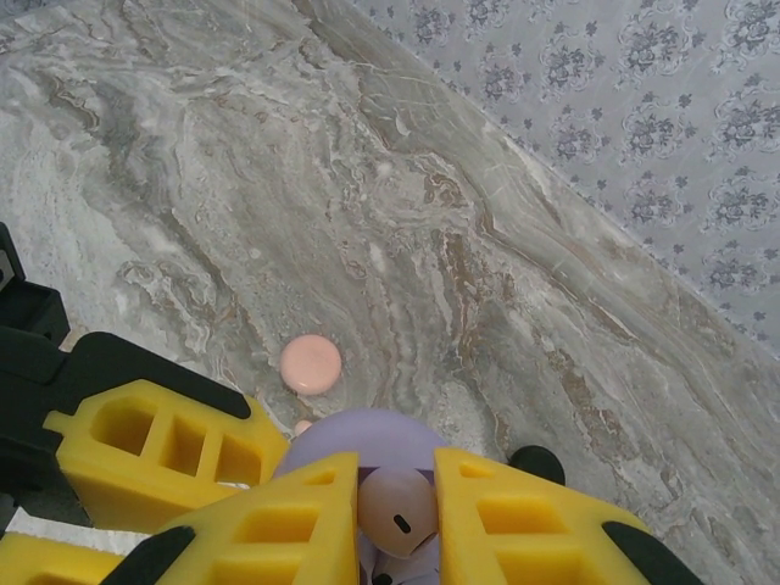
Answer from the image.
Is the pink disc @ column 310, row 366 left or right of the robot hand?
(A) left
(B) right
A
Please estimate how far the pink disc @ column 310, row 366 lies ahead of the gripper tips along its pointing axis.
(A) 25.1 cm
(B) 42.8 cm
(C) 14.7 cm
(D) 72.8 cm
A
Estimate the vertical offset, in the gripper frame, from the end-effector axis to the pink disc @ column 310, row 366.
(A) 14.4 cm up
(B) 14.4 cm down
B
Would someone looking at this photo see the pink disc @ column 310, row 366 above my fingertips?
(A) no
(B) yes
B
